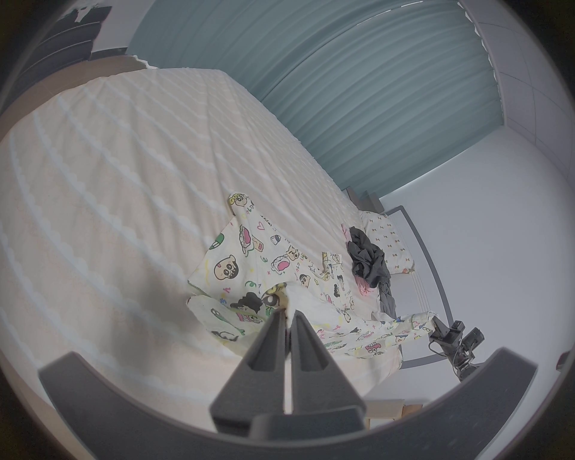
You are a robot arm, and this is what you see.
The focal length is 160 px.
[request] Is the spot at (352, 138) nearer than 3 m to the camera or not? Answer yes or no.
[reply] yes
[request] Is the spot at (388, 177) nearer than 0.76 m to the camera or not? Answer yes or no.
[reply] no
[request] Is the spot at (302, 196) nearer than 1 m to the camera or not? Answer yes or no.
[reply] yes
